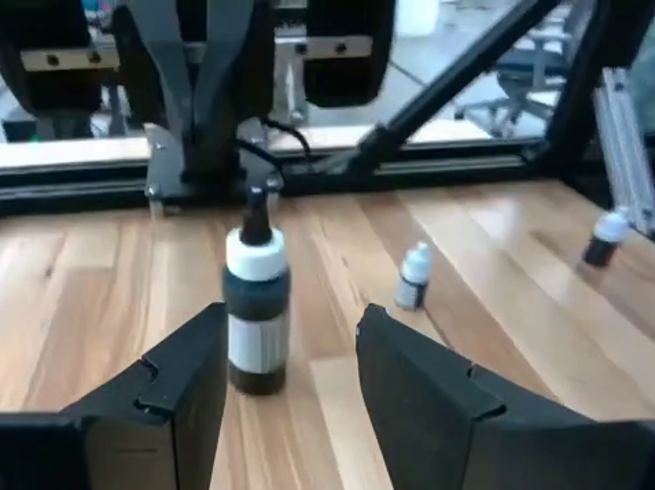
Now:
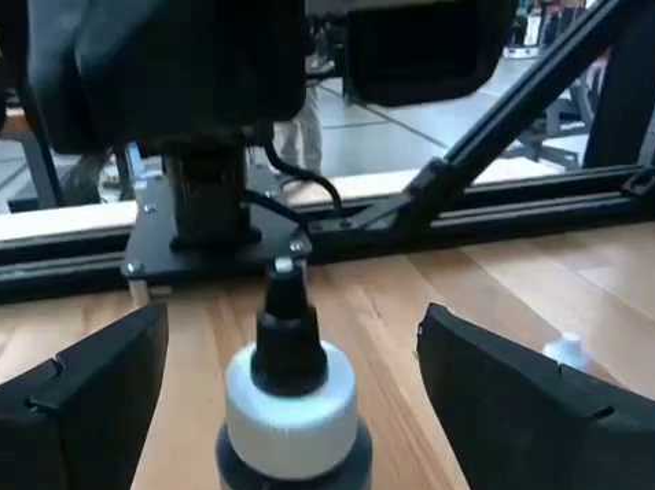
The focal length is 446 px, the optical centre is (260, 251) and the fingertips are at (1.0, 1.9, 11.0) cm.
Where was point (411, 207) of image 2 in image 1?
[359, 159]
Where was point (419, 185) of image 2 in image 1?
[367, 143]
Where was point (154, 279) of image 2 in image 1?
[168, 200]
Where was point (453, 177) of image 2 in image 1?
[392, 139]
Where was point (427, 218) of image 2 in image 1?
[371, 168]
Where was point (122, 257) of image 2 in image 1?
[144, 183]
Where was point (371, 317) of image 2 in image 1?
[320, 236]
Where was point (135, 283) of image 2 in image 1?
[154, 203]
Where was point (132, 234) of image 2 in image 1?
[149, 165]
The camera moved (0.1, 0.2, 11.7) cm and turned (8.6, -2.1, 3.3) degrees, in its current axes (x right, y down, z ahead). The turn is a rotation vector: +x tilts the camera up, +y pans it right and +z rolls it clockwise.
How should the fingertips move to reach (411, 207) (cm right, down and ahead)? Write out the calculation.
Match in image 1: (359, 159)
Lens distortion: small
With the camera's turn undone = (359, 159) rotated by (-8.6, 2.1, -3.3) degrees = (371, 221)
Disparity in x = 371 - 411 = -40 px
Pixels from centre = 371 - 260 = 111 px
Depth = (focal length · move right - pixels from centre · move ahead) / disparity = (446 · 0.1 - 111 · 11.7) / (-40) = (44.6 - 1298.7) / (-40) = -1254.1 / (-40) = 31.4 cm
Right of the camera = (x - centre x) · depth / focal length = (411 - 260) · 31.4 / 446 = 10.6 cm
Down from the camera = (y - centre y) · depth / focal length = (207 - 251) · 31.4 / 446 = -3.1 cm
From the fingertips = (right, down, depth) - fingertips = (10.6, -3.1, 31.4) - (1.0, 1.9, 11.0) = (9.6, -5.0, 20.4) cm
Between the fingers? no
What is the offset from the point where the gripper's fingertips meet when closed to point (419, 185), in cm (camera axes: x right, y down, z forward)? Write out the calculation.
Match in image 1: (367, 143)
Lens distortion: small
With the camera's turn undone = (367, 143) rotated by (-8.6, 2.1, -3.3) degrees = (377, 205)
Disparity in x = 377 - 419 = -42 px
Pixels from centre = 377 - 260 = 117 px
Depth = (focal length · move right - pixels from centre · move ahead) / disparity = (446 · 0.1 - 117 · 11.7) / (-42) = (44.6 - 1368.9) / (-42) = -1324.3 / (-42) = 31.5 cm
Right of the camera = (x - centre x) · depth / focal length = (419 - 260) · 31.5 / 446 = 11.2 cm
Down from the camera = (y - centre y) · depth / focal length = (185 - 251) · 31.5 / 446 = -4.7 cm
From the fingertips = (right, down, depth) - fingertips = (11.2, -4.7, 31.5) - (1.0, 1.9, 11.0) = (10.2, -6.6, 20.5) cm
Between the fingers? no
